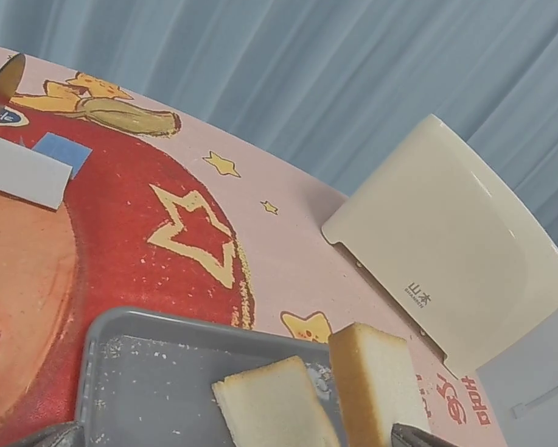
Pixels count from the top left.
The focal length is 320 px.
Operator: Calculate the distance from the spot at (x=45, y=21) to the white strip @ (x=2, y=167). I need it in m. Roughly is fine.
Robot: 0.83m
Operator: From where this photo was taken, how far away is the white strip @ (x=2, y=167)? I need it in m. Roughly is fine.
Robot: 0.13m
Operator: depth from camera for the spot at (x=36, y=403)
I need it in m. Roughly is fine.
Robot: 0.08m
Operator: how far away is the spot at (x=376, y=150) from the camera in this shot
I need it in m. Roughly is fine.
Robot: 1.07m
Operator: So how far away from us is the spot at (x=45, y=21) in this picture? I need it in m. Roughly is fine.
Robot: 0.63m
Operator: closer one? the spot at (x=341, y=228) / the spot at (x=209, y=446)
Robot: the spot at (x=209, y=446)
Operator: Could you estimate how far the spot at (x=292, y=114) is from the camera? I need it in m. Roughly is fine.
Robot: 0.93m
Operator: Compute the depth of the spot at (x=53, y=279) in camera coordinates. I need it in m. Roughly is fine.
Robot: 0.13m
